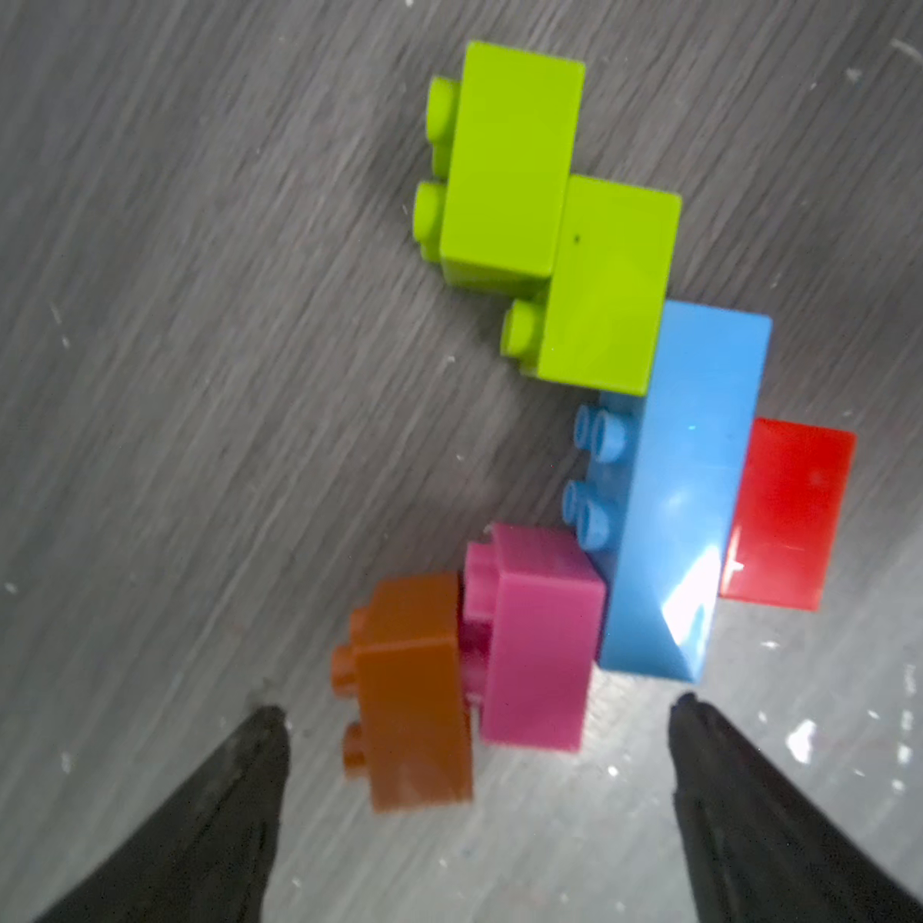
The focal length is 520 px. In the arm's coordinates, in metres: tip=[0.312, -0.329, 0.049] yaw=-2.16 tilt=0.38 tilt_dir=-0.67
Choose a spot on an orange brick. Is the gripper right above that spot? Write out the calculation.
Orange brick: pixel (411, 694)
Spot straight below the gripper: (470, 739)
Gap right in the picture ≈ -0.010 m
Gap up in the picture ≈ 0.011 m
Picture right, in the arm's axes = (cos(yaw), sin(yaw)) = (cos(-2.16), sin(-2.16)) = (-0.556, -0.831)
Picture up, in the arm's axes = (-sin(yaw), cos(yaw)) = (0.831, -0.556)
Move = gap right · picture right + gap up · picture up = -0.010 · (-0.556, -0.831) + 0.011 · (0.831, -0.556) = (0.015, 0.002) m
Target = tip + move = (0.312, -0.329) + (0.015, 0.002) = (0.327, -0.327) m
Length of the move = √(0.015² + 0.002²) = 0.015 m
Lined up (within 0.02 m)? 0.015 < 0.02, so yes
